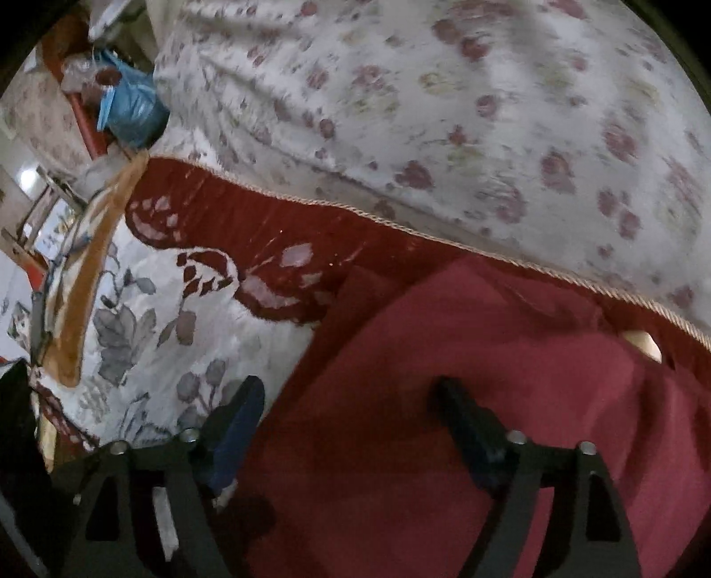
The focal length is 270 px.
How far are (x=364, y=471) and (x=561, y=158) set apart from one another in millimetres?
213

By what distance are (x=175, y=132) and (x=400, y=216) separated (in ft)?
1.765

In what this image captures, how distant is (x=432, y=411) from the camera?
0.102 m

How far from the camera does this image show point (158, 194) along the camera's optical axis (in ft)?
0.947

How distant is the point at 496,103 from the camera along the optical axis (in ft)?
0.414

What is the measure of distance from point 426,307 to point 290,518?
122mm

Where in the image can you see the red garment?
(400, 385)

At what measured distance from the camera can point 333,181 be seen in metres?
0.250

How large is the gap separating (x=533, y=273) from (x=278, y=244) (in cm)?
22.8

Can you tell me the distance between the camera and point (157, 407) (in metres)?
0.178

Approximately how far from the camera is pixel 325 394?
122 mm

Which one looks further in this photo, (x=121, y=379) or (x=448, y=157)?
(x=121, y=379)

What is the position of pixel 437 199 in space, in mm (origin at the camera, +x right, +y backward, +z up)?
(69, -199, 85)

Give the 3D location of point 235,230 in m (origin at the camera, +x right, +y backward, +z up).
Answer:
(-0.138, -0.297, 0.089)

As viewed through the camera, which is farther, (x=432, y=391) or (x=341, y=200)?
(x=341, y=200)

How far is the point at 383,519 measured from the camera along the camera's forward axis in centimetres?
8.6

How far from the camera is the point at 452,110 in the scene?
148 millimetres

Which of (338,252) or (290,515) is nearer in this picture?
(290,515)
